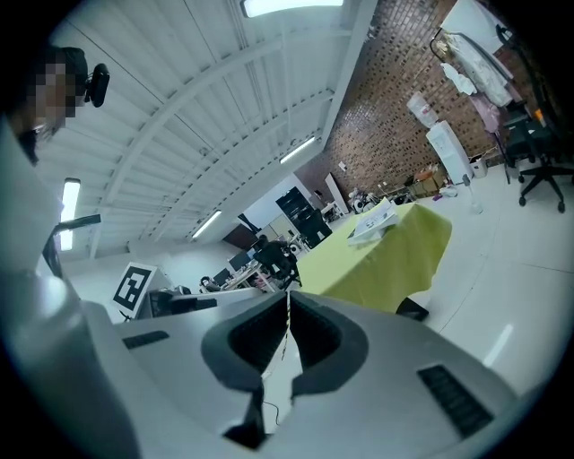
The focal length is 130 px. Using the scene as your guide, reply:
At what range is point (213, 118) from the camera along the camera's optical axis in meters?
1.629

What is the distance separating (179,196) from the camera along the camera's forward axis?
2.530 metres

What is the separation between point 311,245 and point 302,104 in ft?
10.194

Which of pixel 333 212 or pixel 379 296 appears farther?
pixel 333 212

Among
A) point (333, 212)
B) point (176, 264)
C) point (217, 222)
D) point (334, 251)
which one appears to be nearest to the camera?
point (334, 251)

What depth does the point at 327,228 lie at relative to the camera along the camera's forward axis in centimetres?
256.9

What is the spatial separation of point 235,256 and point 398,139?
4.730 meters

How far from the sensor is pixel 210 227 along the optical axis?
4534 mm

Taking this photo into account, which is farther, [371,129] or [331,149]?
[331,149]

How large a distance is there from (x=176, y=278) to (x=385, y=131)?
572.0 cm

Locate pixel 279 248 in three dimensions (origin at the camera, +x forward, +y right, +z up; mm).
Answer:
(2623, -150, -400)

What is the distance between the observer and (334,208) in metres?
5.445

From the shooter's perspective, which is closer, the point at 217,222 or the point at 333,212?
the point at 217,222

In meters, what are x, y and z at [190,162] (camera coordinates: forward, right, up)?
(2.050, -1.774, 1.209)

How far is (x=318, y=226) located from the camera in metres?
2.465

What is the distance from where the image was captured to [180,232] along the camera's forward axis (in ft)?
12.069

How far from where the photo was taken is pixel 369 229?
483 mm

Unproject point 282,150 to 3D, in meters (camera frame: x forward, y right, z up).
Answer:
(3.745, -0.150, 2.346)

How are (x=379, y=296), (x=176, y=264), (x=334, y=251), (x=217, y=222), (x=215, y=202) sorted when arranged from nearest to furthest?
(x=379, y=296)
(x=334, y=251)
(x=176, y=264)
(x=215, y=202)
(x=217, y=222)

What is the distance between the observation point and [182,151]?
173.3cm

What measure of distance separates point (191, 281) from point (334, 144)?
5819 millimetres

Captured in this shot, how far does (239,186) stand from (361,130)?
3.674 metres

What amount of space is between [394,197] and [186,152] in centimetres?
423.9
